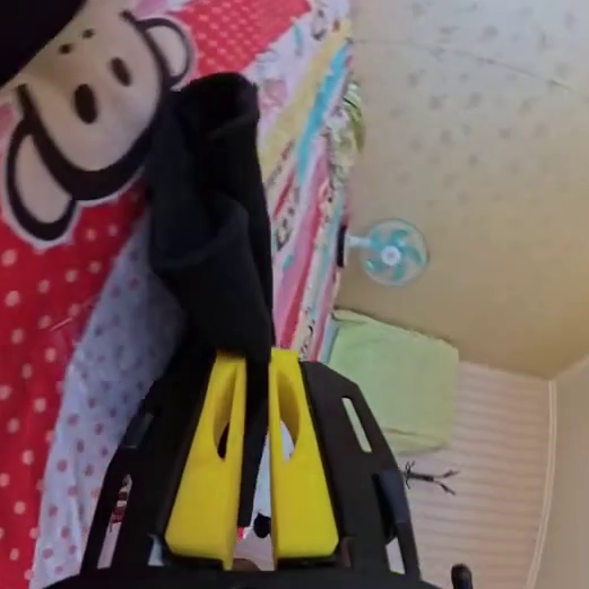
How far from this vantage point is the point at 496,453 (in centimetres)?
261.4

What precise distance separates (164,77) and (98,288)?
200 millimetres

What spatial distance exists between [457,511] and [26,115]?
3611 millimetres

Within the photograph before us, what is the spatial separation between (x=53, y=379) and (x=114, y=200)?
0.144 meters

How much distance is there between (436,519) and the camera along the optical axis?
94.63 inches

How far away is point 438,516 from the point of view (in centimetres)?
241.6

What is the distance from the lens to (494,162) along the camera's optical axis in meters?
1.486

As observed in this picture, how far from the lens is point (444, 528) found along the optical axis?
2.354 meters

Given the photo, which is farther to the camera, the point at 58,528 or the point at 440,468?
the point at 440,468

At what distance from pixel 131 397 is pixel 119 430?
3.3 centimetres

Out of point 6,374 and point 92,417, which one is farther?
point 92,417

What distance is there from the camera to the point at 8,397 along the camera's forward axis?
136 mm

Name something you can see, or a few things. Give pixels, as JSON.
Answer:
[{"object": "black pants", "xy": [209, 222]}]

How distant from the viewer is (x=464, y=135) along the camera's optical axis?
1.439 m

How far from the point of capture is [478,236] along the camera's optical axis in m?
1.911

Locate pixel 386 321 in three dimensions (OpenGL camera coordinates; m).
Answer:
(0.876, -0.238, -2.982)

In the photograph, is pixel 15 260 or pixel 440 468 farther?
pixel 440 468

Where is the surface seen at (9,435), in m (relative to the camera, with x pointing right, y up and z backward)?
(-0.177, -0.080, -0.132)
